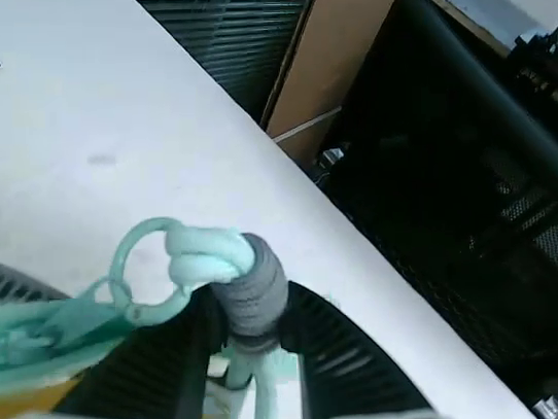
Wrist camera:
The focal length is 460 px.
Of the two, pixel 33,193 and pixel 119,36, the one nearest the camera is pixel 33,193.
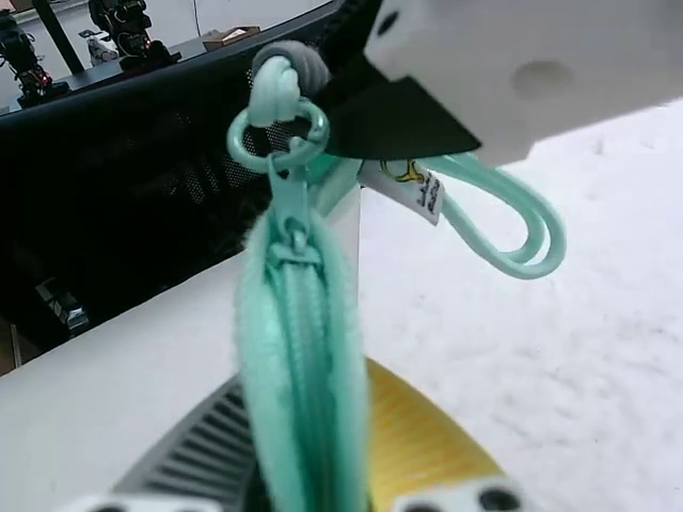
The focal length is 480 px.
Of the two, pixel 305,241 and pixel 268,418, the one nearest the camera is pixel 268,418.
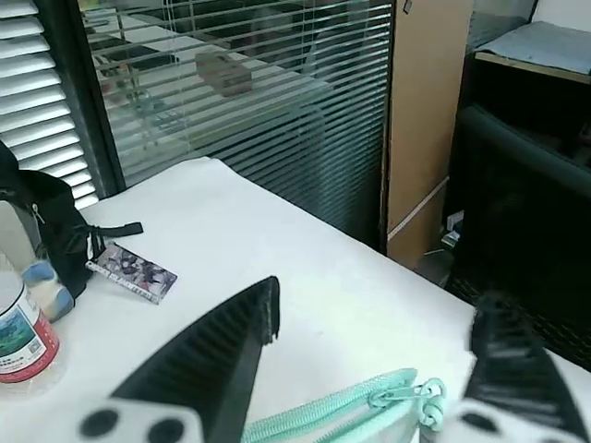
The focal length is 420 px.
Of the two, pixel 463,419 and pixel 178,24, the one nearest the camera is pixel 463,419.
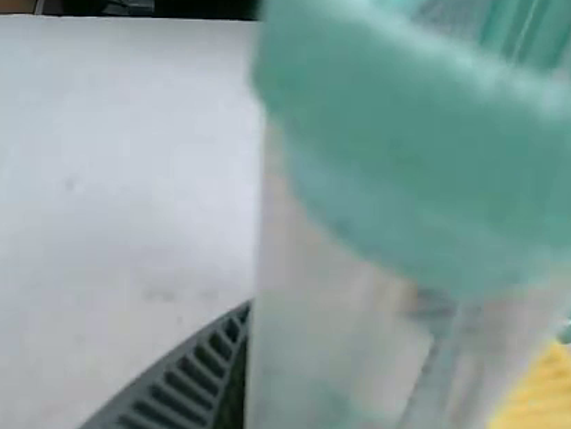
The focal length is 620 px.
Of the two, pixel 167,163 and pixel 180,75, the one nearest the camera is pixel 167,163.
